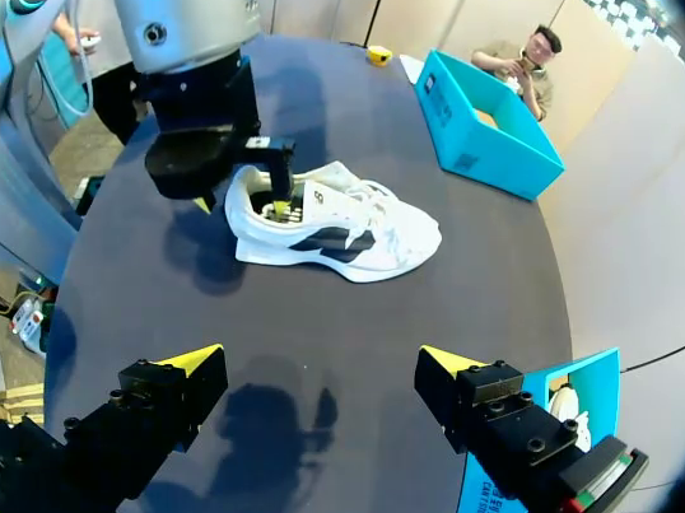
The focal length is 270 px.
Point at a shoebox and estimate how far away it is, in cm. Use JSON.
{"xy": [489, 140], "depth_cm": 40.1}
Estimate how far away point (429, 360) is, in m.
0.102
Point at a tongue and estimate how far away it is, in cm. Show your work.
Location: (322, 201)
Edge pixels: (303, 201), (357, 201)
Size in the image = 357 − 303 = 54 px
Actual size ≈ 6.2 cm
Depth = focal length × actual size ÷ size in the image = 270 × 6.2 ÷ 54 = 31.0 cm
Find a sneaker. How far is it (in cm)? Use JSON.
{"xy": [345, 223], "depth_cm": 28.5}
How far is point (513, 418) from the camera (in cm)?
5.0
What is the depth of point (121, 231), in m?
0.327
